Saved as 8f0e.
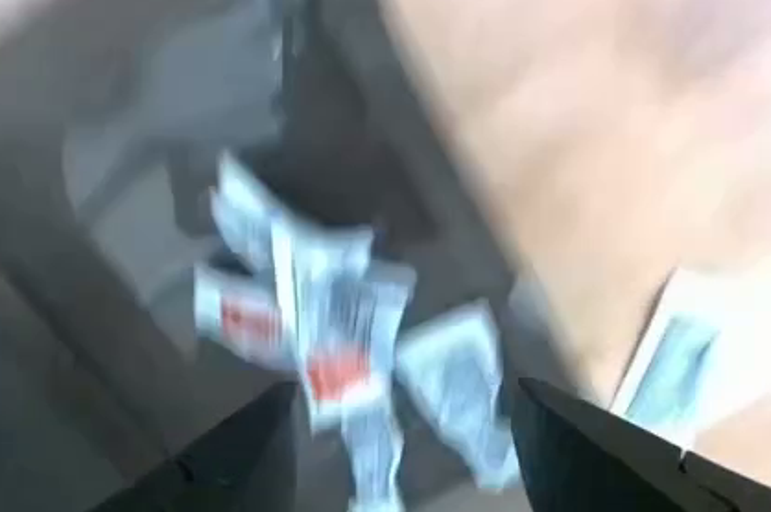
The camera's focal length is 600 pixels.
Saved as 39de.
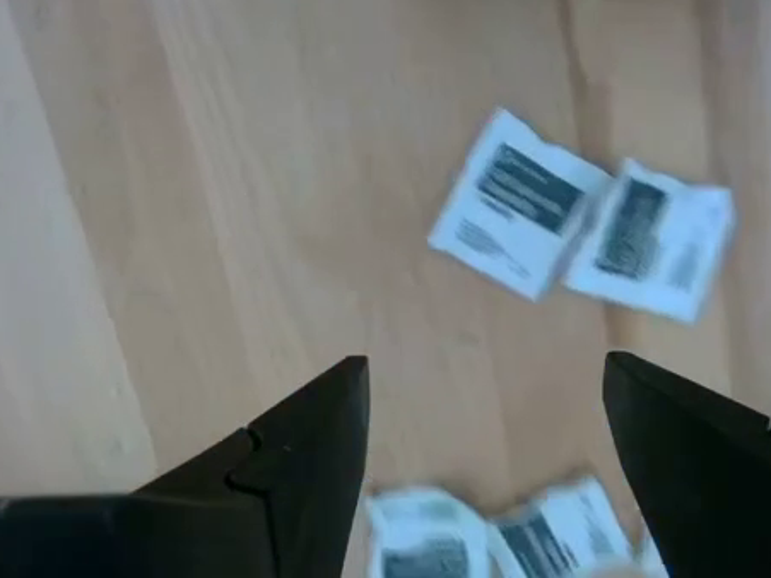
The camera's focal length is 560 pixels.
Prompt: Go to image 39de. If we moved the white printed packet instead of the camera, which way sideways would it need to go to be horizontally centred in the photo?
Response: left

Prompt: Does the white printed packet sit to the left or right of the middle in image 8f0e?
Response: left

